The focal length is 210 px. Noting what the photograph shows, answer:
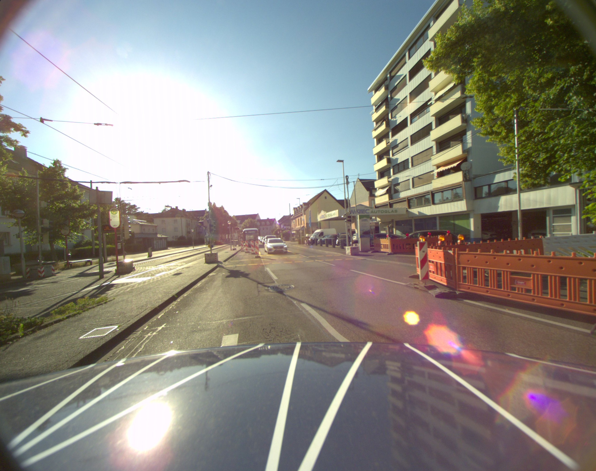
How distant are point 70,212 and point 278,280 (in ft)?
56.8

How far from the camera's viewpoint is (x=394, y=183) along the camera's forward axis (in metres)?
29.7

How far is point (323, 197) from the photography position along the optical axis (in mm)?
54349

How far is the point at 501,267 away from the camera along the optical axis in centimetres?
414

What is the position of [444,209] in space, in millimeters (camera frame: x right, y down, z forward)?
(14852, -2840, 21333)

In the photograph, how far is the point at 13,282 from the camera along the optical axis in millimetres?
10641

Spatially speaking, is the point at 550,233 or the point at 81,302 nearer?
the point at 81,302

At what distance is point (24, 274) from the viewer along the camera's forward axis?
36.4 feet

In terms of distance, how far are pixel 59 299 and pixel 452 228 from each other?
1104 inches

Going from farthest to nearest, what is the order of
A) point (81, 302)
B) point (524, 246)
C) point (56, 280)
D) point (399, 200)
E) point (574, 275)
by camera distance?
point (399, 200)
point (56, 280)
point (524, 246)
point (81, 302)
point (574, 275)

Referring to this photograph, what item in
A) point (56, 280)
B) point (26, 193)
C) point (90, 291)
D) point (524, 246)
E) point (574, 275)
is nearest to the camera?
point (574, 275)

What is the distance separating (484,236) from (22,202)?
121ft

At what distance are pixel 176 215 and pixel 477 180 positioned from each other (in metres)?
82.8

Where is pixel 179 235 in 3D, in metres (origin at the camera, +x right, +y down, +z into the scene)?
(-43.29, -0.97, 75.49)

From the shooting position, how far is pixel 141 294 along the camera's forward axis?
659cm

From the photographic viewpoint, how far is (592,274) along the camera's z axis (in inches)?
126

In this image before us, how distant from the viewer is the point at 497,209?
17.4m

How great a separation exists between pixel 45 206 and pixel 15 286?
4.72 meters

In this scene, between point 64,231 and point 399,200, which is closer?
point 64,231

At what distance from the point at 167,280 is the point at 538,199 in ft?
77.9

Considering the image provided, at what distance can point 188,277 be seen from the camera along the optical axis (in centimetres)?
910

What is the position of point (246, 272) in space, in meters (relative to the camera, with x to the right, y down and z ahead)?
(-2.54, 1.67, 10.14)

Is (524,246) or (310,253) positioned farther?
(310,253)
